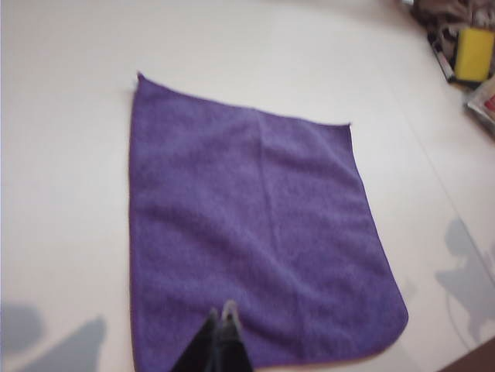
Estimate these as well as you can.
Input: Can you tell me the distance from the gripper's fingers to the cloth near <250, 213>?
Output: 276 millimeters.
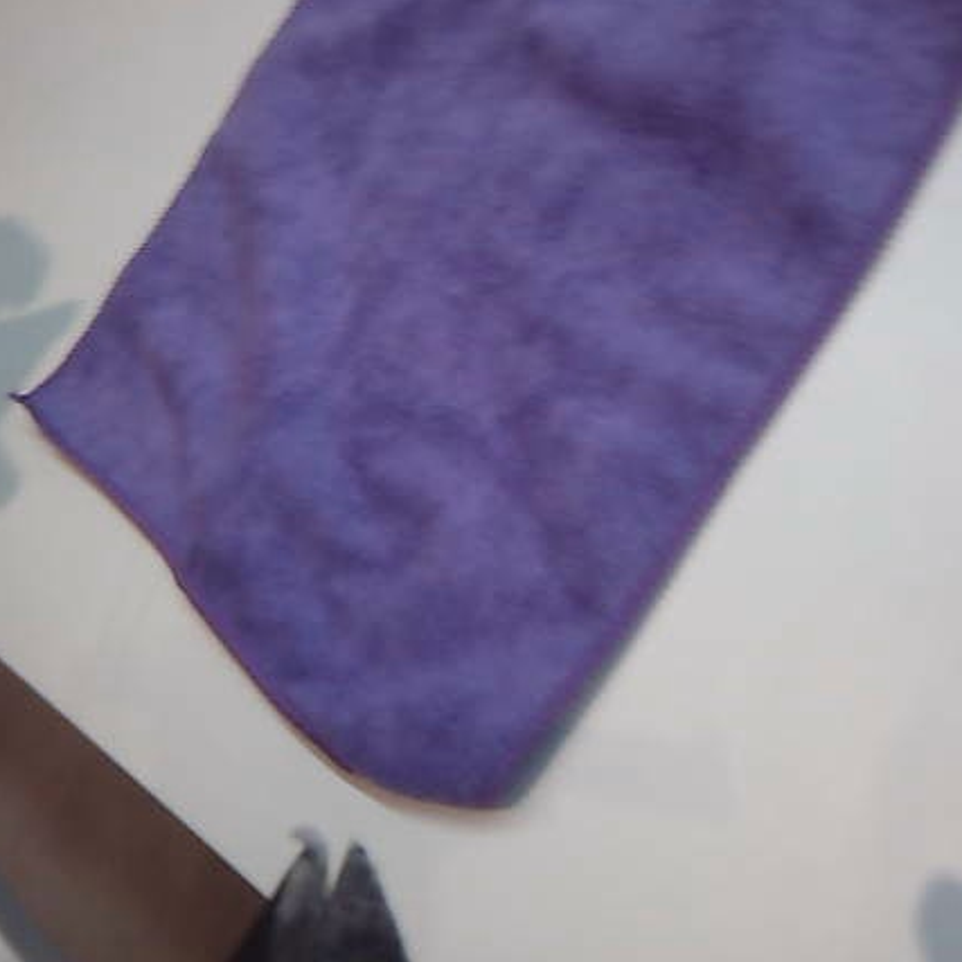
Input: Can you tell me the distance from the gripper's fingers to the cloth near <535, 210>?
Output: 282 millimeters.
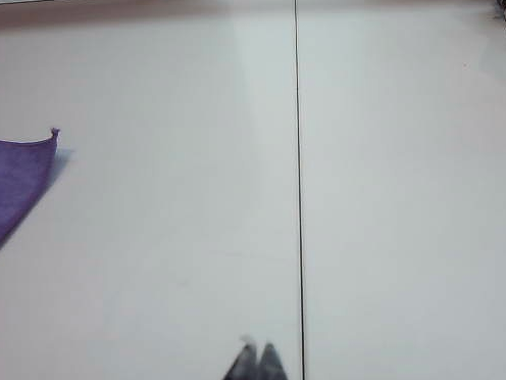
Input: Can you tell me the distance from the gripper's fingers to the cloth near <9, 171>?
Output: 316 millimeters.
